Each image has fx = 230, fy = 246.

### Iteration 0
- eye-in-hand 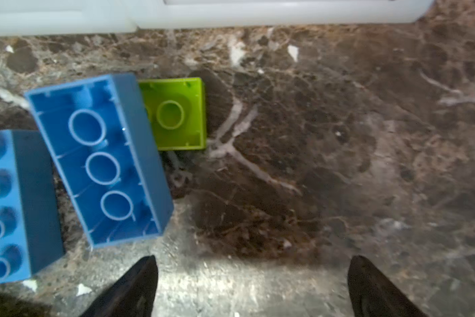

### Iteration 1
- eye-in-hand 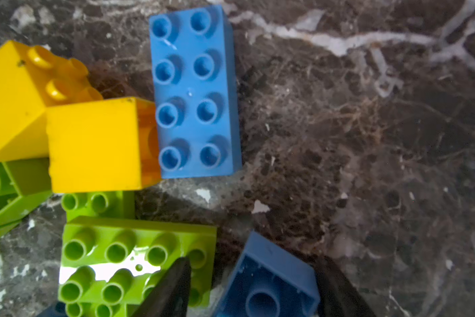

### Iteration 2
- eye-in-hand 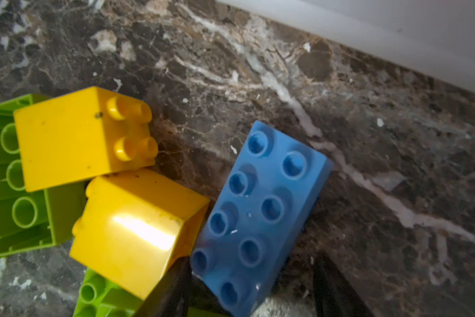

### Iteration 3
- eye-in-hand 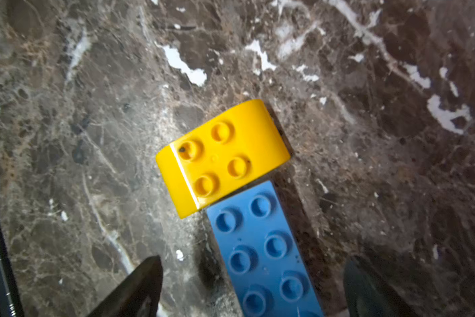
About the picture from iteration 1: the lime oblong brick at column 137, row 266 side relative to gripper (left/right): left
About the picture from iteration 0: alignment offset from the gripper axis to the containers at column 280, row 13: 13 millimeters right and 89 millimeters up
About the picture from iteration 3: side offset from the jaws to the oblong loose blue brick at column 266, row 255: 8 millimeters right
